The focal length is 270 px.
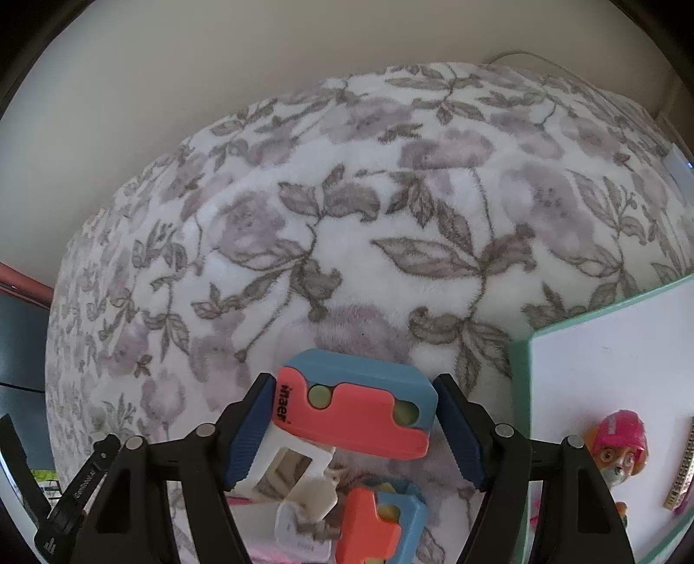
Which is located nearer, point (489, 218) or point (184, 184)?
point (489, 218)

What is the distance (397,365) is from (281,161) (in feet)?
0.585

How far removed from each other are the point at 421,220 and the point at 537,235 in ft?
0.239

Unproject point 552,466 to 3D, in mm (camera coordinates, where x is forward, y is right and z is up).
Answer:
(53, 62, -49)

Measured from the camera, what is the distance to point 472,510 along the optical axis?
102 millimetres

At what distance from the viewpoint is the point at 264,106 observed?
8.88 inches

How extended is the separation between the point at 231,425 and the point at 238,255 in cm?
13.0

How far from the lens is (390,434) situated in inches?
3.84

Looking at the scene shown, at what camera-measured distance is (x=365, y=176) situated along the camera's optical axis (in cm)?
16.3

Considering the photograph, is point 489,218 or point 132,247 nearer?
point 489,218

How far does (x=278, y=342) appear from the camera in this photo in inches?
5.91

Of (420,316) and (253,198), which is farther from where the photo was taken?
(253,198)

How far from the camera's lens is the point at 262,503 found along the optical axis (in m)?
0.090

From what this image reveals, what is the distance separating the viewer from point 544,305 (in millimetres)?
118

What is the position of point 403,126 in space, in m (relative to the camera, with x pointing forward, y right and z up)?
(0.169, 0.039, 0.137)

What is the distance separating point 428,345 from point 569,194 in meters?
0.146

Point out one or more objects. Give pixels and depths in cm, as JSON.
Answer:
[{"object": "coral-and-blue plastic case", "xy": [358, 408], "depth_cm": 10.2}]

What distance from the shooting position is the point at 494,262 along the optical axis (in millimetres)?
131
